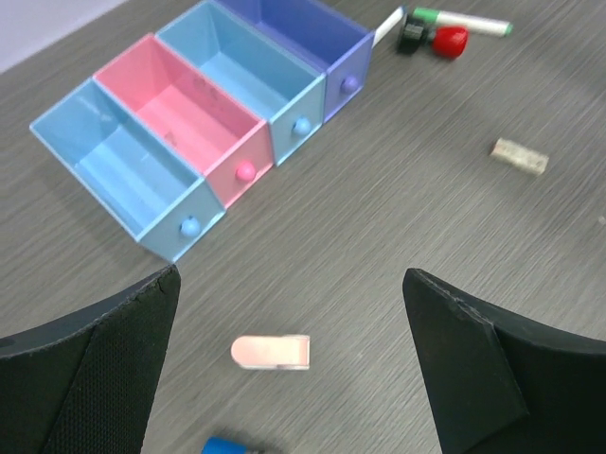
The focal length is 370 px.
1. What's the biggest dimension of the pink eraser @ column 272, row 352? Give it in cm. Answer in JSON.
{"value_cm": 6.4}
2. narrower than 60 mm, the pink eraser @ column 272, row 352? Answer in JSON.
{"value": true}
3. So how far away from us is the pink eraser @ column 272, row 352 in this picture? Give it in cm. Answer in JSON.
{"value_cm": 30.1}
